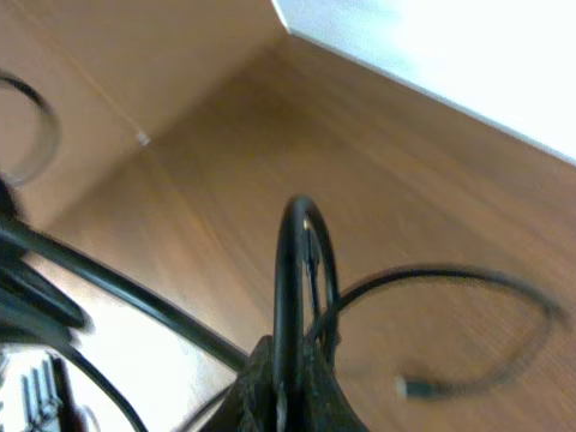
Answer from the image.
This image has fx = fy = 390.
closest to cam between pixel (x=79, y=35) and pixel (x=403, y=366)?
The closer one is pixel (x=403, y=366).
Tell me the distance from the viewpoint to pixel (x=6, y=149).
Estimated at 746 millimeters.
Find the distance between pixel (x=509, y=273) and the camera.
448 millimeters or so.
please estimate depth for pixel (x=490, y=107)
548 millimeters, roughly.
What's the z-distance of pixel (x=89, y=19) from the camera?
Roughly 706 millimeters.
Estimate how far pixel (x=490, y=107) lies from pixel (x=403, y=366) in the physical scene.
Roughly 377 millimeters.
Pixel (x=167, y=73) is how far from the camera?
About 837 millimeters.
Distance of pixel (x=89, y=19) relative to pixel (x=167, y=73)?
Best guess: 175 millimeters.
